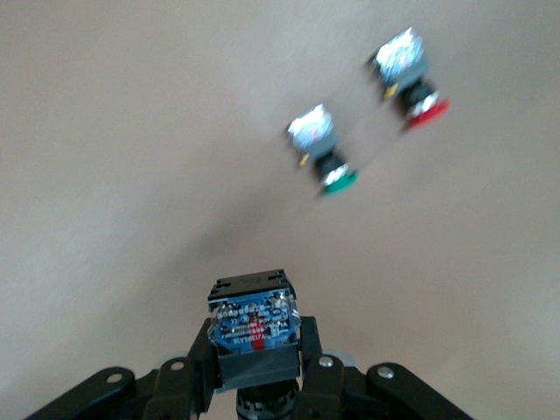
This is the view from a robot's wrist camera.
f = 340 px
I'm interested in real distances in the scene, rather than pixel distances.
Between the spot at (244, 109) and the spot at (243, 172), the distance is 6.1 cm.
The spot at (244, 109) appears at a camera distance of 32.2 cm.
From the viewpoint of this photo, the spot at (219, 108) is 32.1 cm away.
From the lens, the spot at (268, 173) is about 34.0 cm away.
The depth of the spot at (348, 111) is 32.4 cm.
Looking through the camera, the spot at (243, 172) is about 33.9 cm away.
